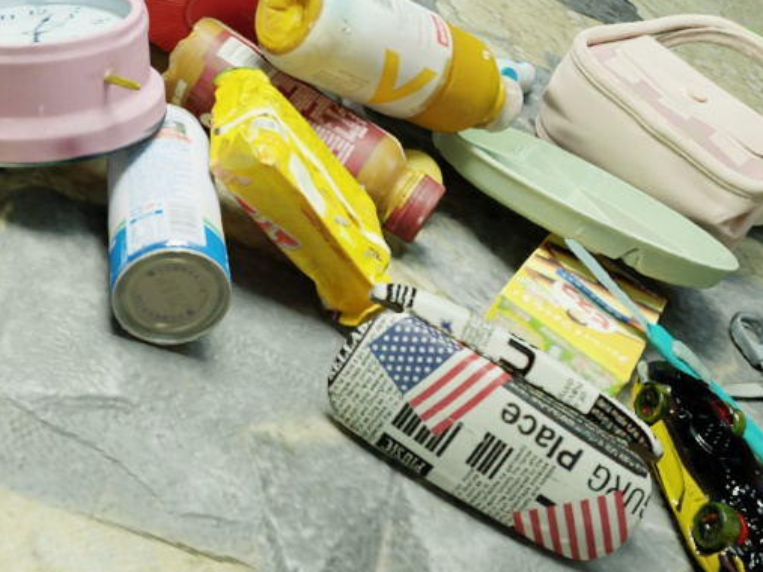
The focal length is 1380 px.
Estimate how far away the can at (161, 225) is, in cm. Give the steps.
Endpoints: (167, 105), (172, 345)
Physical size ≈ 11.6 cm
Size in pixels = √((172 - 167)² + (345 - 105)²) = 240 px
Distance from the camera = focal length × physical size / size in pixels = 1380 × 11.6 / 240 = 66.7 cm
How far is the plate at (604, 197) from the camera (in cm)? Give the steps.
Endpoints: (433, 134), (723, 280)
Physical size ≈ 22.0 cm
Size in pixels = √((723 - 433)² + (280 - 134)²) = 325 px
Distance from the camera = focal length × physical size / size in pixels = 1380 × 22.0 / 325 = 93.4 cm
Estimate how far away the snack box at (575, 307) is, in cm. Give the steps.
Endpoints: (517, 270), (644, 350)
Physical size ≈ 9.1 cm
Size in pixels = √((644 - 517)² + (350 - 270)²) = 150 px
Distance from the camera = focal length × physical size / size in pixels = 1380 × 9.1 / 150 = 83.7 cm
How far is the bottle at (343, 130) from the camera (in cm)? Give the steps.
Endpoints: (175, 48), (436, 207)
Physical size ≈ 18.0 cm
Size in pixels = √((436 - 175)² + (207 - 48)²) = 306 px
Distance from the camera = focal length × physical size / size in pixels = 1380 × 18.0 / 306 = 81.2 cm
